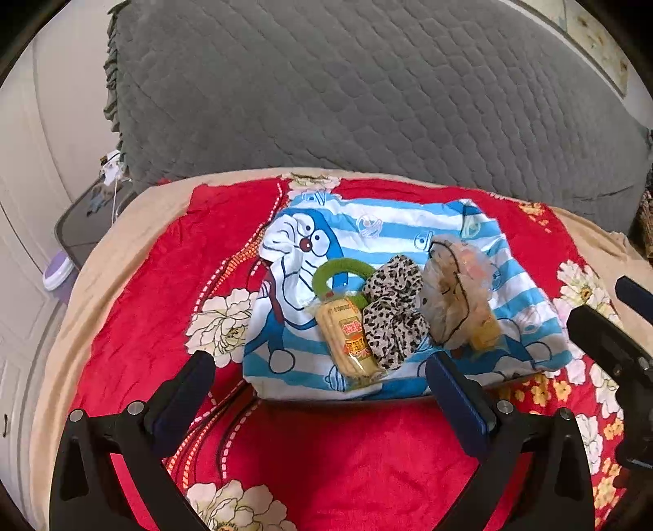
camera distance: the striped cartoon cloth at column 409, row 229 less than the yellow snack packet at column 349, row 340? Reply YES or NO. Answer: NO
Estimate the distance that separates the yellow snack packet at column 349, row 340 and the red floral blanket at column 171, row 253. Answer in a sentence. Answer: Measured in 3D, the distance from the yellow snack packet at column 349, row 340 to the red floral blanket at column 171, row 253 is 0.285 metres.
Camera-wise, the red floral blanket at column 171, row 253 or point column 386, row 346, which is closer? Answer in a sentence. Answer: Measured from the camera, the closer of the red floral blanket at column 171, row 253 and point column 386, row 346 is point column 386, row 346.
Give me the depth of point column 312, row 422. Answer in a sentence. Answer: From the lens, point column 312, row 422 is about 0.204 metres away.
Depth of point column 343, row 320 from the viewer? Tell me briefly. Answer: Point column 343, row 320 sits 0.225 metres from the camera.
In this picture, how far from the camera is point column 289, row 110? Answer in a sentence. Answer: In this image, the depth of point column 289, row 110 is roughly 0.433 metres.
Point column 250, row 97 — depth? Answer in a sentence. Answer: The range from the camera to point column 250, row 97 is 0.408 metres.
